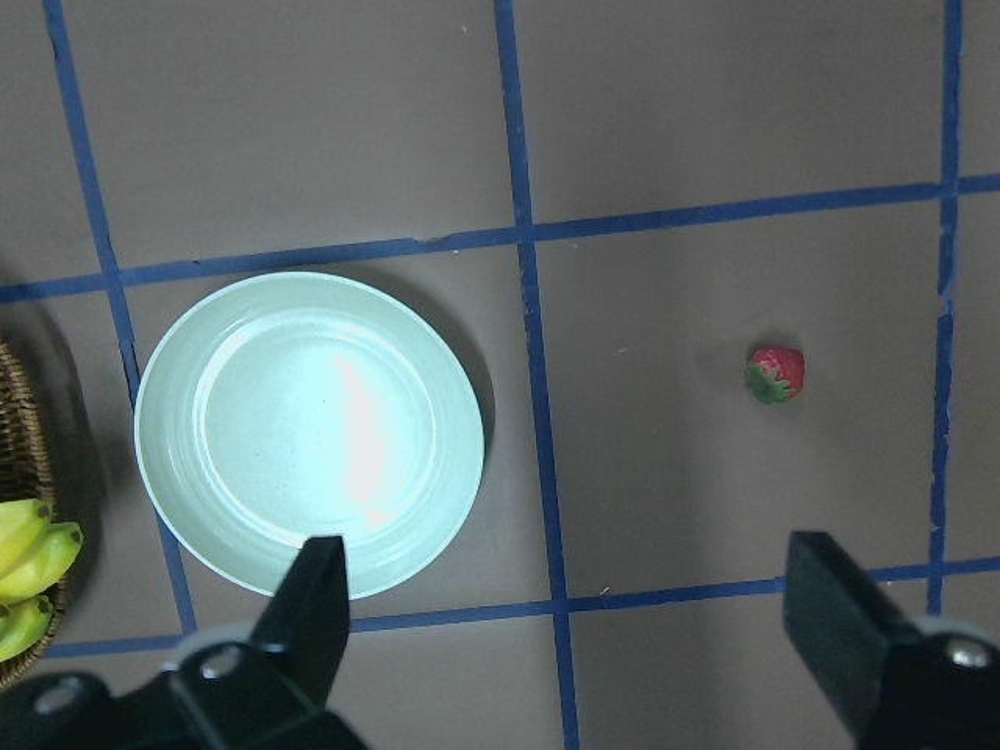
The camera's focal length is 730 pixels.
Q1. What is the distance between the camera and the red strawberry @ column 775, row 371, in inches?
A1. Depth: 16.0 inches.

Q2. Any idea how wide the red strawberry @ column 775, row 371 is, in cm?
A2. 3.1 centimeters, roughly.

